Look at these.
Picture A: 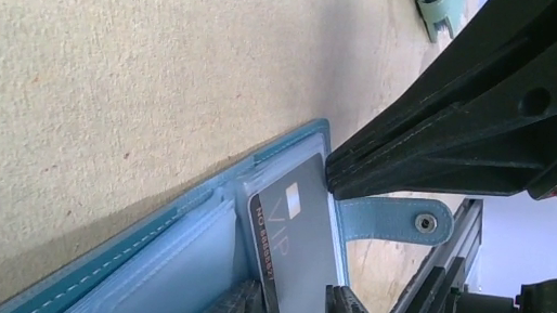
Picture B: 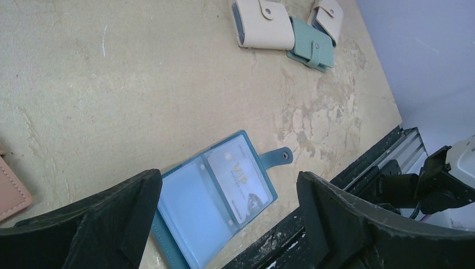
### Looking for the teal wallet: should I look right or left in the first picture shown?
Left.

